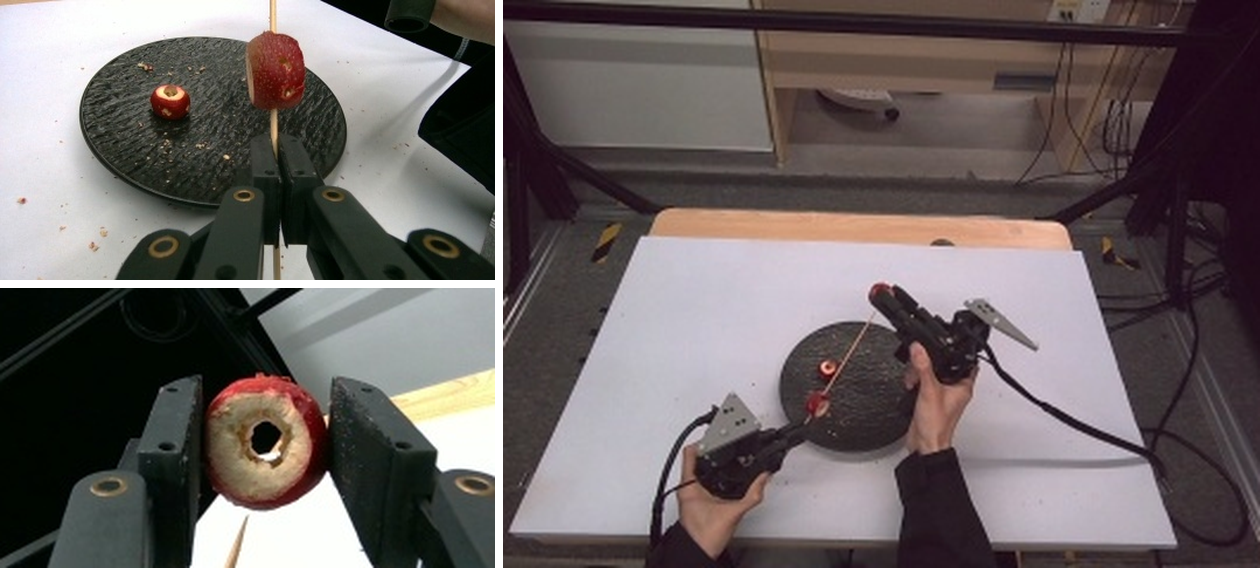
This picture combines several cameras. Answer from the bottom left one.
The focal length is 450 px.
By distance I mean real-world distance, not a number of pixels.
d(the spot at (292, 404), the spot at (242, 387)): 13 millimeters.
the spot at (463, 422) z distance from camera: 392 millimeters.
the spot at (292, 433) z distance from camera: 107 millimeters.
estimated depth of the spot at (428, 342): 1652 millimeters.
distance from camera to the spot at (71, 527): 62 millimeters.
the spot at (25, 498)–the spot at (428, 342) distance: 1453 millimeters.
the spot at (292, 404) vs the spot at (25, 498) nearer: The spot at (292, 404).
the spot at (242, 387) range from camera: 109 millimeters.
